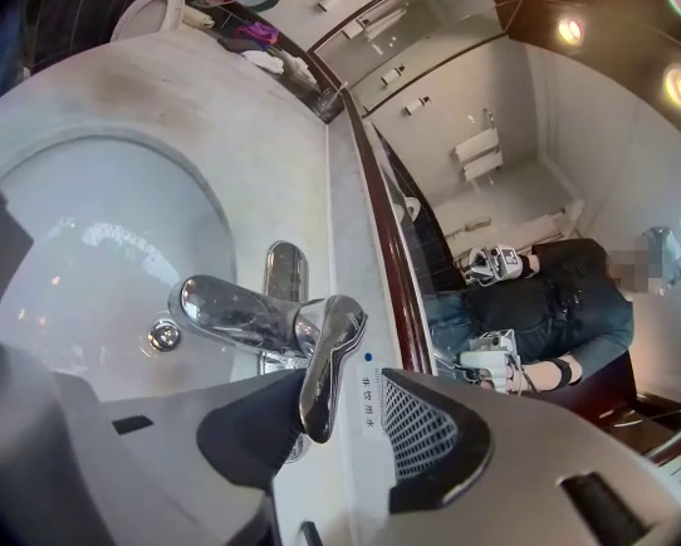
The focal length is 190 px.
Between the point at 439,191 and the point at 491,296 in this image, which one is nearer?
the point at 491,296

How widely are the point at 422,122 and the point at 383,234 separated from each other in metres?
1.354

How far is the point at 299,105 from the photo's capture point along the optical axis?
525 mm

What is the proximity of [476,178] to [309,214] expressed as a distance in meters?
1.808

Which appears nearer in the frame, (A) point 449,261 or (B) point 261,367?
(B) point 261,367

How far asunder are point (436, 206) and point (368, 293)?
1.877m

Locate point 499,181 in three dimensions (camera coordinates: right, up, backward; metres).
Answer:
(1.442, 0.829, -1.313)

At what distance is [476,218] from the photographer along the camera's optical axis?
144.0cm

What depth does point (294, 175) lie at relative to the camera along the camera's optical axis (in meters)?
0.353

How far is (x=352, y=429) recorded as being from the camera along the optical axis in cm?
20.7

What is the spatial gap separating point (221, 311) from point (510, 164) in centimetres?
217.7

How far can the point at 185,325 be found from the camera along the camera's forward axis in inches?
3.28

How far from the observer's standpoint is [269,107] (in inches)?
14.81

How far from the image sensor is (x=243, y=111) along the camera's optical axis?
0.980 feet

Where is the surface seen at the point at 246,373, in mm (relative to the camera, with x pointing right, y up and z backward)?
(-95, -101, -169)

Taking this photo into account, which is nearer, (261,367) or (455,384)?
(455,384)

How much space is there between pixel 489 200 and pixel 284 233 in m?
1.885

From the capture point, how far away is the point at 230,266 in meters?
0.207

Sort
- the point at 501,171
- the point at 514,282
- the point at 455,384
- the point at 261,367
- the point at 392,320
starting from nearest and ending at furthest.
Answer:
the point at 455,384, the point at 261,367, the point at 392,320, the point at 514,282, the point at 501,171

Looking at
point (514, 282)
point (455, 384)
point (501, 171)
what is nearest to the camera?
point (455, 384)

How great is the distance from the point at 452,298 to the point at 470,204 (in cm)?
133.8

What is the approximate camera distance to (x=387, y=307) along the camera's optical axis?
0.232m

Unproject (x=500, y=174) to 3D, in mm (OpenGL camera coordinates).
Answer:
(1477, 912, -1311)
